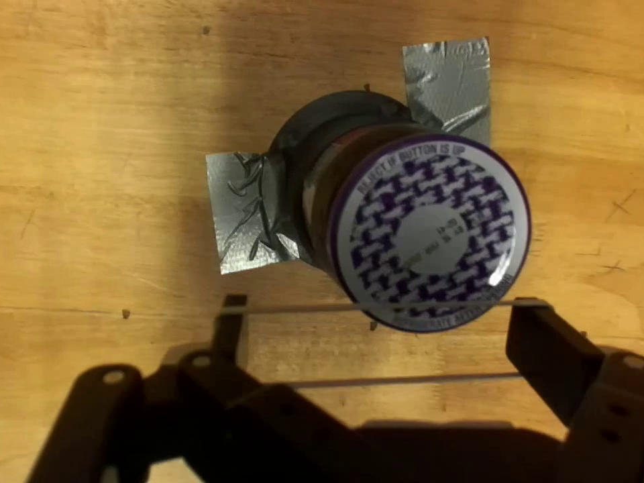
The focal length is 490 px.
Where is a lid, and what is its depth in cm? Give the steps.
Pixel: (429, 220)
Edge pixels: (331, 220), (529, 215)
Size in pixels = √((529 - 331)² + (220 - 215)²) = 198 px
Real size ≈ 6.3 cm
Depth = focal length × real size / size in pixels = 490 × 6.3 / 198 = 15.6 cm
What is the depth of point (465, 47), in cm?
26.8
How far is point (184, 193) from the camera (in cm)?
28.2
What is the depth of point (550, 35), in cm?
26.9
